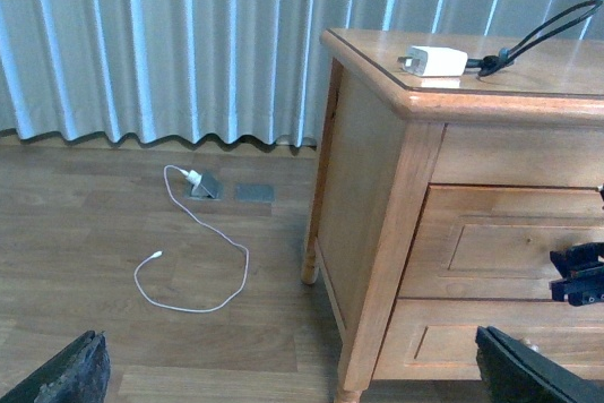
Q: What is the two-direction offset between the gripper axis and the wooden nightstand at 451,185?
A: Move 213 millimeters to the right and 100 millimeters down.
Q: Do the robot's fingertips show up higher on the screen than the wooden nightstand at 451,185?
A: No.
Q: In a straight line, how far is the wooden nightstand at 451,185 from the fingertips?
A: Distance from the fingertips to the wooden nightstand at 451,185: 438 millimeters.
